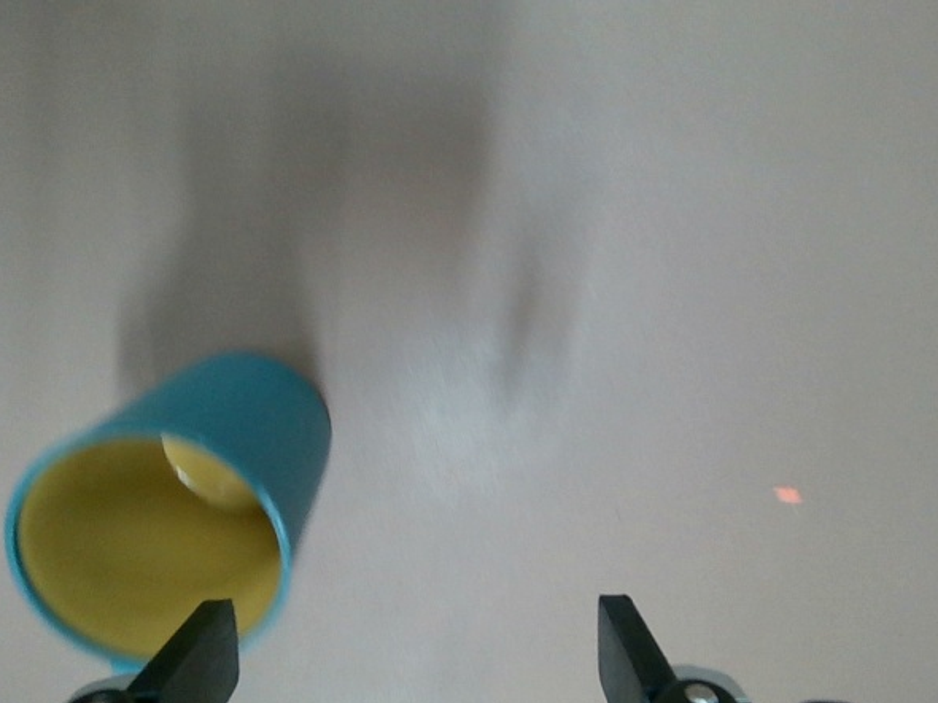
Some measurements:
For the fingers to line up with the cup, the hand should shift 105mm left.
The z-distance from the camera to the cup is 248mm.
